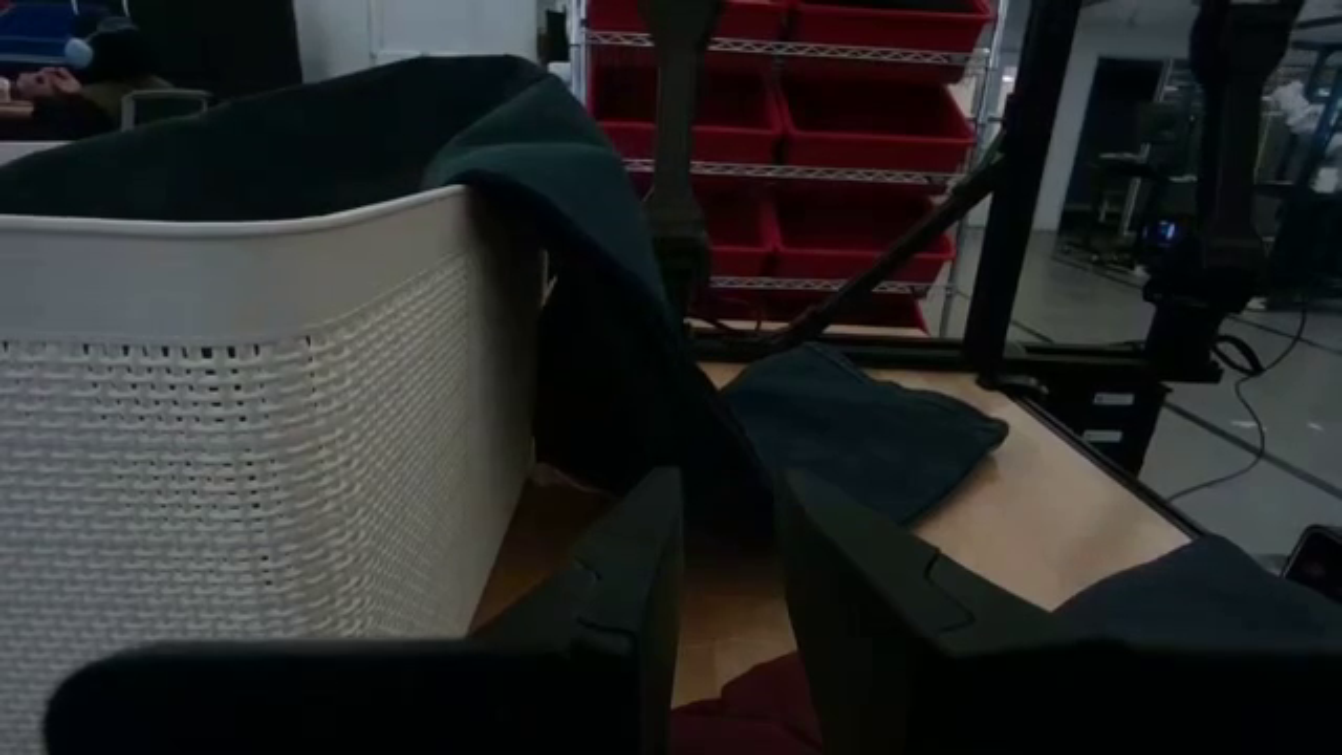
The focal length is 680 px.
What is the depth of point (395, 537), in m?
0.227
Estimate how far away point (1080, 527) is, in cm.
48.7
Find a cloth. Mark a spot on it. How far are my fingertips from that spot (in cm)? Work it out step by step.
Where the fingertips would meet: at (738, 502), depth ≈ 11.0 cm
Cloth: at (892, 441), depth ≈ 58.3 cm
Forward = object depth - fingertip depth = 58.3 - 11.0 = 47.3 cm
Right of the fingertips ≈ 17.6 cm
Down from the fingertips ≈ 3.1 cm
Distance = √(forward² + right² + down²) = √(47.3² + 17.6² + 3.1²) = 50.6 cm
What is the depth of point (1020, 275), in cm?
75.9
